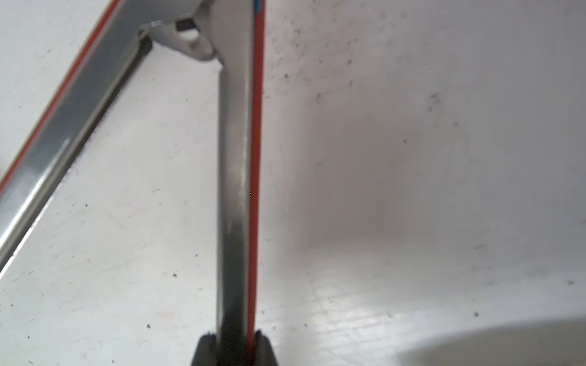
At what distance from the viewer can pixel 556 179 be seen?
0.339 feet

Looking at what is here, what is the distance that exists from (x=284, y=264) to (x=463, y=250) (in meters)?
0.057

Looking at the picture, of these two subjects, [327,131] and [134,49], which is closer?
[134,49]

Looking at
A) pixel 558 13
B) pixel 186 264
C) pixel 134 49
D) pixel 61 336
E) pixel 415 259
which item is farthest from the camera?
pixel 61 336

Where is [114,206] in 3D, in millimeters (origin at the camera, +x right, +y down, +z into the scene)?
(-81, 10, 142)

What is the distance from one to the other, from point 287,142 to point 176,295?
3.18 inches

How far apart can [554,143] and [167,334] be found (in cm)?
15.3

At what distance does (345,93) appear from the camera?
11.1 cm

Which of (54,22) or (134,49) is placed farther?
(54,22)

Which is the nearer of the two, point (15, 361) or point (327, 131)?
point (327, 131)

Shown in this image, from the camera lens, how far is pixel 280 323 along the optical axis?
13.6 centimetres

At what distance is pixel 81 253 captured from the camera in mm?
153

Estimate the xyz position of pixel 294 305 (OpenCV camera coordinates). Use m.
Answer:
(-0.001, 0.043, 0.133)

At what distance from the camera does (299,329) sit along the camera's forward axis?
13.5 cm

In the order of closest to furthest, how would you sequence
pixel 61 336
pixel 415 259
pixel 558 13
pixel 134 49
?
pixel 134 49
pixel 558 13
pixel 415 259
pixel 61 336

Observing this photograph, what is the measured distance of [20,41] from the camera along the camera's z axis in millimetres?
139

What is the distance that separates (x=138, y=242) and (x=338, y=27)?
0.114 meters

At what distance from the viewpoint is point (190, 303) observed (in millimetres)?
143

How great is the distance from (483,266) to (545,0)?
6.9 cm

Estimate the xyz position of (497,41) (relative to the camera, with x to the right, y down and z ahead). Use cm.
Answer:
(5.3, -3.6, 9.9)

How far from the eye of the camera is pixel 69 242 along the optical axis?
15.4cm

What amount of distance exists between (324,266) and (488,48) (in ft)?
0.259

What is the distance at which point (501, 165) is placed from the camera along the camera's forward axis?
10.5cm
